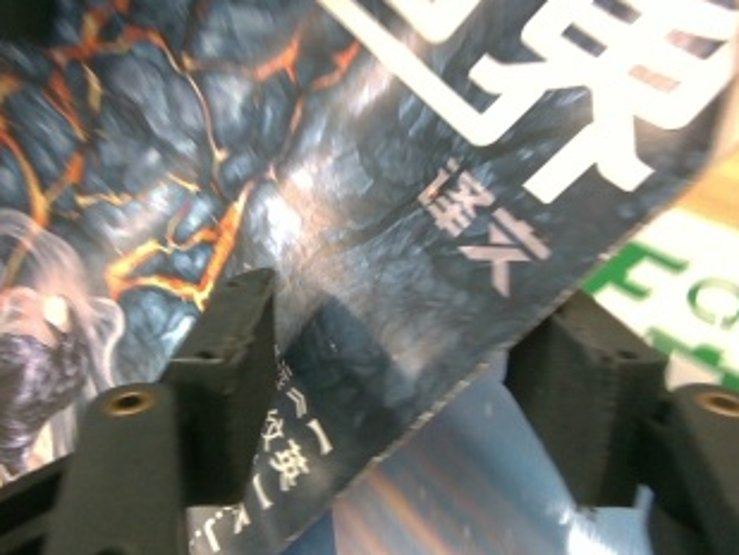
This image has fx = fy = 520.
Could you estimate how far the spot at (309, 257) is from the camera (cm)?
I'd estimate 12.2 cm.

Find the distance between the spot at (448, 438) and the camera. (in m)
It's 0.134 m away.

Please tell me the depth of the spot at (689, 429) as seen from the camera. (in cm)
About 6.3 cm from the camera.

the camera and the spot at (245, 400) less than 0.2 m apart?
Yes.

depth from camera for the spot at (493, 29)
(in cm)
It's roughly 10.6 cm from the lens.

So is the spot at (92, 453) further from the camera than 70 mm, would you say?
No.

